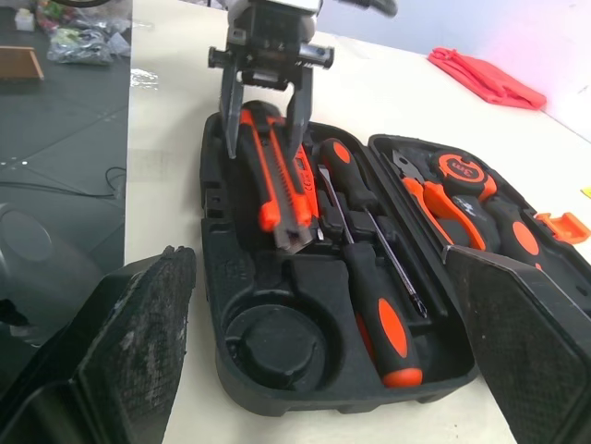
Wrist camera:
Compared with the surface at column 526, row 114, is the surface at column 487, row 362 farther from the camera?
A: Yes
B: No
B
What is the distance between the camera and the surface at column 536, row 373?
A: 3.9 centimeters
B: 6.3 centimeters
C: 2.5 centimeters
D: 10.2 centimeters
B
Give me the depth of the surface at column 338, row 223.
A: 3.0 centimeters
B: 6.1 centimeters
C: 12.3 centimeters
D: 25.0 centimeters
D
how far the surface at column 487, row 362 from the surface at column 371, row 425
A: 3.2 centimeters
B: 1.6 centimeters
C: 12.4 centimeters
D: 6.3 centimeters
C
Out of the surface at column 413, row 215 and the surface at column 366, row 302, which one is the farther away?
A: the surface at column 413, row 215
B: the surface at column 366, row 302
A
